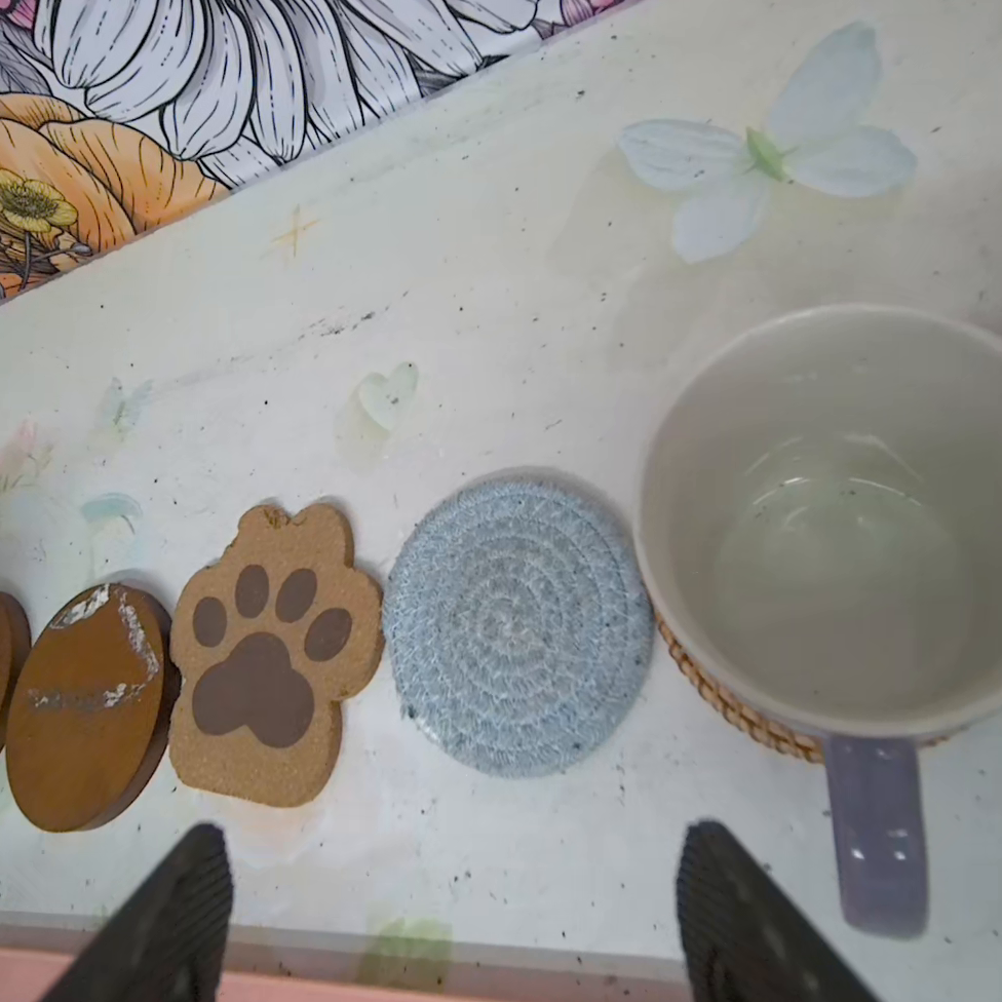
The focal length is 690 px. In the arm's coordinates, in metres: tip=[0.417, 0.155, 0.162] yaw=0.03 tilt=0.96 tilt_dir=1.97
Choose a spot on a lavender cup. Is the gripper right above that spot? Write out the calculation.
Lavender cup: pixel (874, 517)
Going straight down, the gripper lands at: (675, 812)
Gap right in the image: about 0.071 m
Gap up in the image: about 0.078 m
Image right, in the arm's axes = (cos(yaw), sin(yaw)) = (cos(0.03), sin(0.03)) = (1.000, 0.030)
Image up, in the arm's axes = (-sin(yaw), cos(yaw)) = (-0.030, 1.000)
Move = gap right * image right + gap up * image up = 0.071 * (1.000, 0.030) + 0.078 * (-0.030, 1.000) = (0.069, 0.080) m
New position = tip + move = (0.417, 0.155) + (0.069, 0.080) = (0.486, 0.235) m
Length of the move = sqrt(0.069^2 + 0.080^2) = 0.106 m
Lined up (within 0.02 m)? 0.106 >= 0.02, so no
